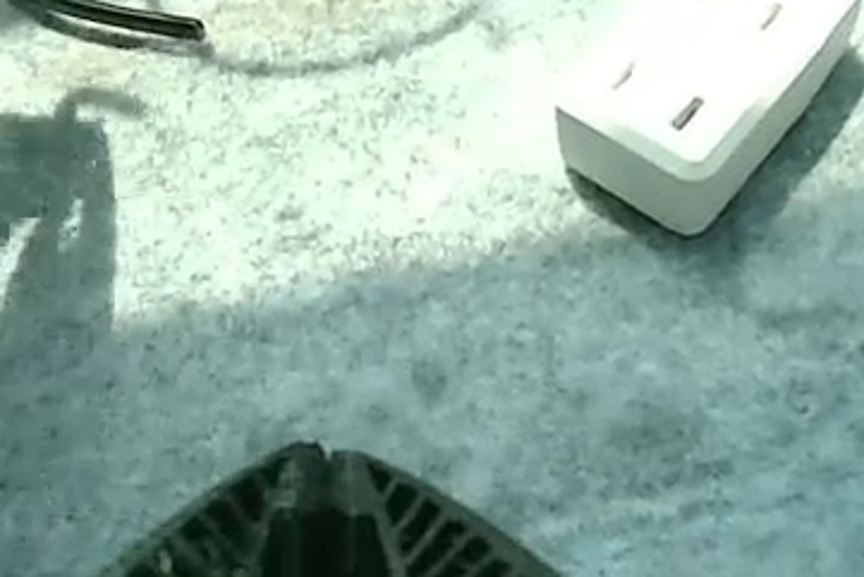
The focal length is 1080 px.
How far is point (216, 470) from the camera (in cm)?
17.3
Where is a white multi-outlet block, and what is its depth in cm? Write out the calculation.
Position in the image: (714, 61)
Opposite edges: (640, 1), (790, 123)
Apparent size = sqrt((790 - 640)^2 + (123 - 1)^2) = 193 px
True size ≈ 3.1 cm
Depth = focal length * true size / apparent size = 1080 * 3.1 / 193 = 17.3 cm
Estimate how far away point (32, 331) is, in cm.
19.5
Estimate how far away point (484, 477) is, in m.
0.16
